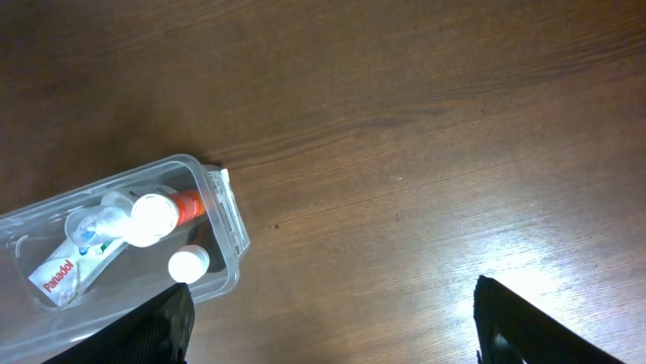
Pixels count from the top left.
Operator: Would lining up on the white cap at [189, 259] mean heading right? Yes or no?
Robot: No
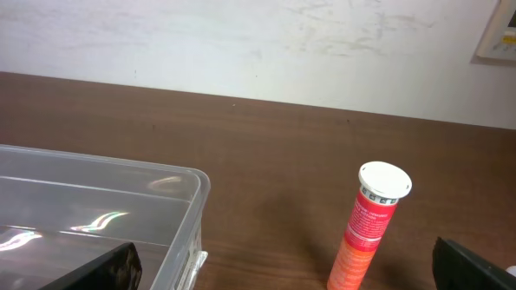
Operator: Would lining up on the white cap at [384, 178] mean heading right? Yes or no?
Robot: Yes
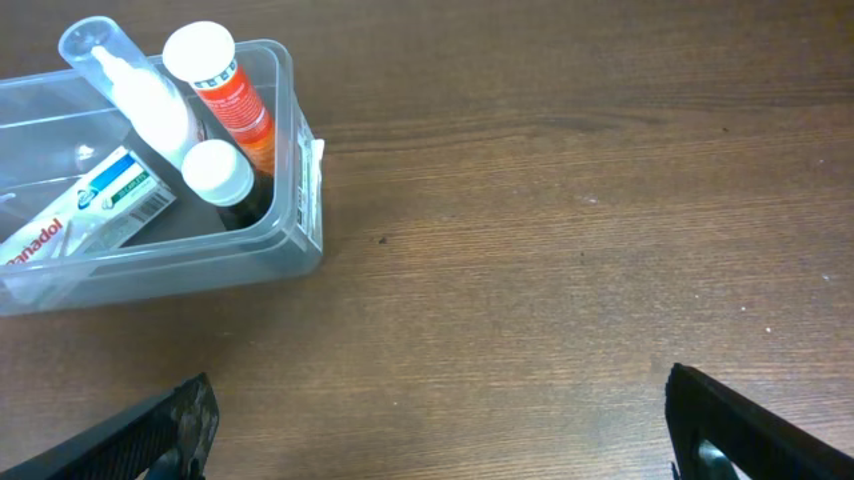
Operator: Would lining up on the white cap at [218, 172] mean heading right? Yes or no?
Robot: No
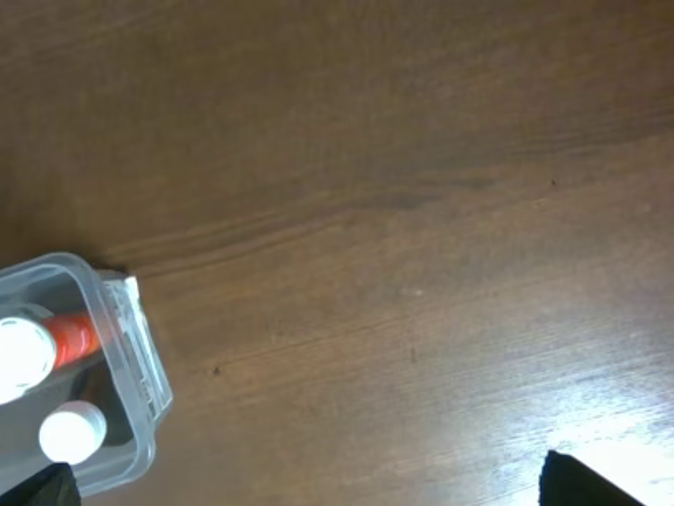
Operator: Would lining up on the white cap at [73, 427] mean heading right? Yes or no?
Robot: No
